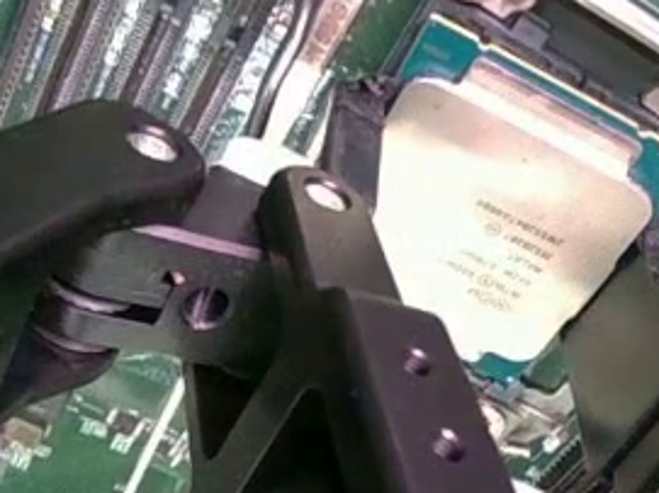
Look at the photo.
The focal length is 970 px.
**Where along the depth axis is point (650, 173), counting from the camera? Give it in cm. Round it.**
14 centimeters

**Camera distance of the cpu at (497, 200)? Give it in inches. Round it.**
6 inches

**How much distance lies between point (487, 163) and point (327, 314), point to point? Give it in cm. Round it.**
6 centimeters

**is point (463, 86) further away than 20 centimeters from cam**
No

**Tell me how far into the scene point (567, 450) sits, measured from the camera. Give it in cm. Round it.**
18 centimeters

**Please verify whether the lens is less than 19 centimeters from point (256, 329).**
Yes

